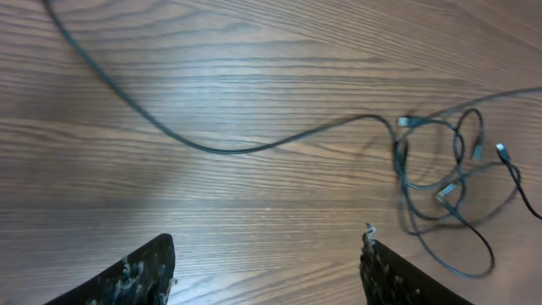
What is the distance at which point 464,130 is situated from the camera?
0.446 meters

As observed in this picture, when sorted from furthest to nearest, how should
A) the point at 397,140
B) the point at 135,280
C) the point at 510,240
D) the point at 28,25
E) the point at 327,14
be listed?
the point at 510,240 > the point at 397,140 > the point at 327,14 > the point at 28,25 > the point at 135,280

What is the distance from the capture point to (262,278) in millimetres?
344

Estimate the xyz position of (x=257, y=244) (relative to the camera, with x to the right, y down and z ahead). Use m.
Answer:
(-0.016, 0.112, 0.334)

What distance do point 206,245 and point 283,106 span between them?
0.180m

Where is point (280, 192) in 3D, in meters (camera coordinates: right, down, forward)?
(0.012, 0.048, 0.336)

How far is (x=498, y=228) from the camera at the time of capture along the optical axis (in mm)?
527

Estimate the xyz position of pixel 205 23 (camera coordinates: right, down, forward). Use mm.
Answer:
(-65, -129, 275)

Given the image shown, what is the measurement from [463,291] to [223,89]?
57.2 cm

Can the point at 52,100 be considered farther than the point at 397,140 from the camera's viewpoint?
No

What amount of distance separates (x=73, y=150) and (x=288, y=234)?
0.812 feet

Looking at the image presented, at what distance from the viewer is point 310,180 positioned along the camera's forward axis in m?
0.349

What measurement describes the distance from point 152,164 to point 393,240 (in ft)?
1.180

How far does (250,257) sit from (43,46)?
0.291 meters

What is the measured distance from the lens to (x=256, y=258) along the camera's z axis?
337 millimetres

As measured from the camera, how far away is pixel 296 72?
31.9 cm

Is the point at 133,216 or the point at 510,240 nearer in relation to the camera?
the point at 133,216

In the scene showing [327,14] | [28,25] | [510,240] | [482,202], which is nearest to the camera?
[28,25]

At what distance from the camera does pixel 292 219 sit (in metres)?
0.348

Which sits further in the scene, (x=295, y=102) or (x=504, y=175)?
(x=504, y=175)

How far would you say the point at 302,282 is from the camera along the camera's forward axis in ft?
1.207

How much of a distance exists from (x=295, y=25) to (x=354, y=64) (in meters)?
0.093

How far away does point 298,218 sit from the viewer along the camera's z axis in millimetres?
351
